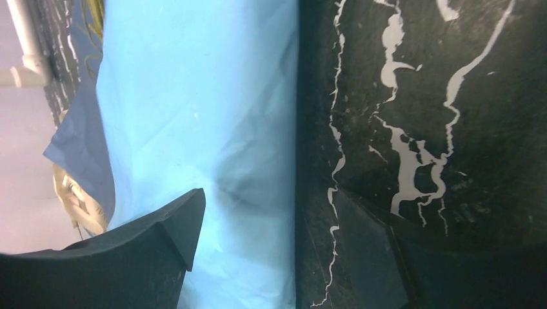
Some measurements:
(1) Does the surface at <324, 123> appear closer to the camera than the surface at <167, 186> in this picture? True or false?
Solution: True
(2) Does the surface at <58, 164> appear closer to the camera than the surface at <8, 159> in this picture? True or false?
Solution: True
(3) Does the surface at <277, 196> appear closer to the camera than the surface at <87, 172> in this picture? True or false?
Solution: True
